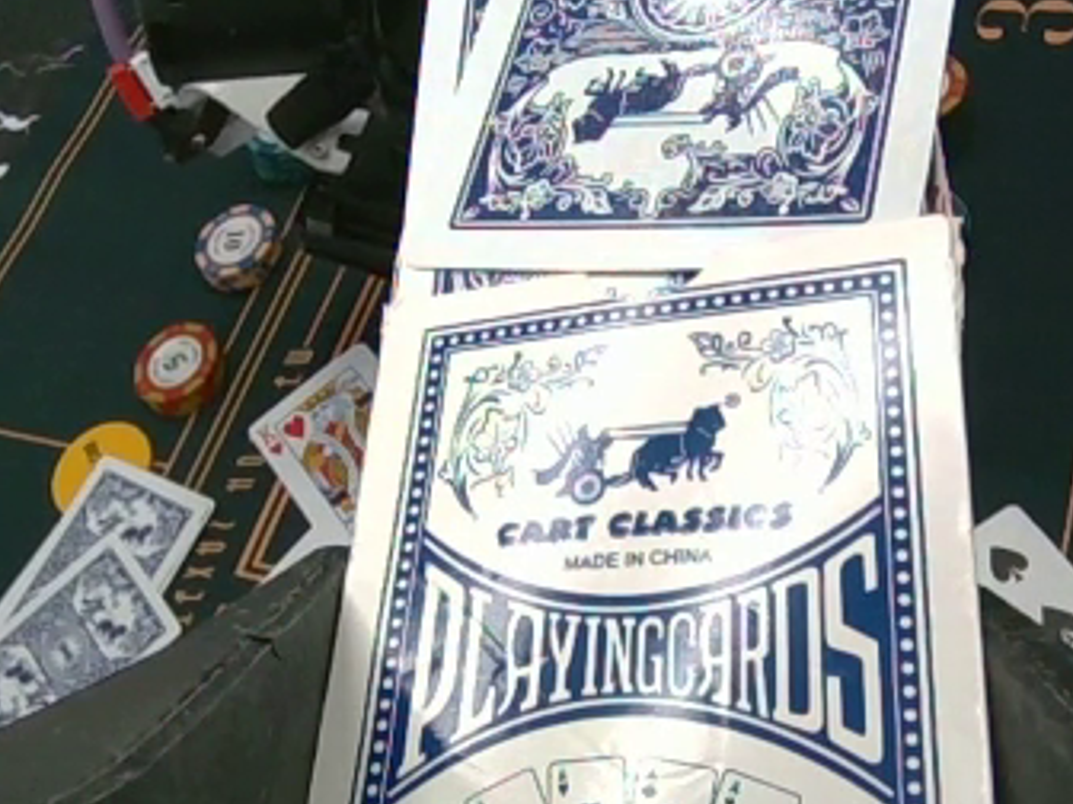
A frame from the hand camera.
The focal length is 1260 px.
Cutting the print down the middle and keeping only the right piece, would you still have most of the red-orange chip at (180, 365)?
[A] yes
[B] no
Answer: [B]
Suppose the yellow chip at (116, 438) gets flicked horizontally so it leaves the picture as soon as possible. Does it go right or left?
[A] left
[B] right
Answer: [A]
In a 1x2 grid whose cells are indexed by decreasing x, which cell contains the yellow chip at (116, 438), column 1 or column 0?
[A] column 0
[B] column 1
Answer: [B]
